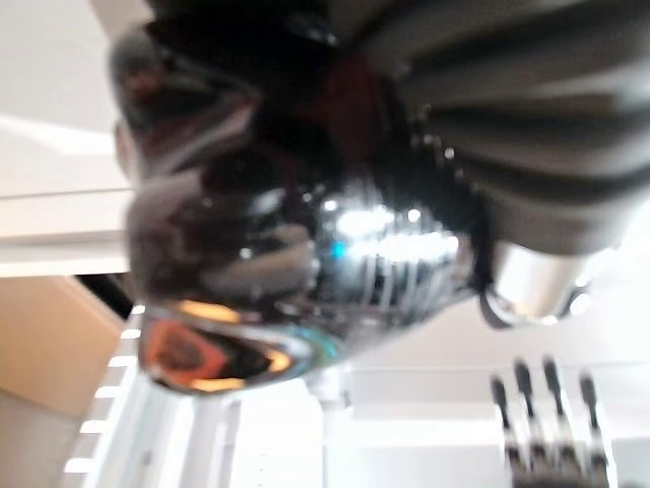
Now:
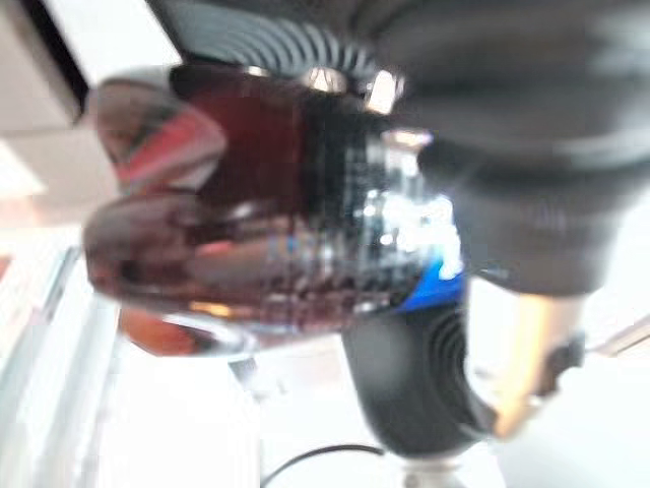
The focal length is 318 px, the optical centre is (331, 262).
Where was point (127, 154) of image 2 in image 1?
moved
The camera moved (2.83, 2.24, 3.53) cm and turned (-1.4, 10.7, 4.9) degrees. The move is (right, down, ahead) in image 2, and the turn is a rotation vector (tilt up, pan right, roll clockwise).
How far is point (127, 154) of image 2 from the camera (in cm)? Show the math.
Same point in image 1: it moved, so can't triangulate
Depth ≈ 7.0 cm
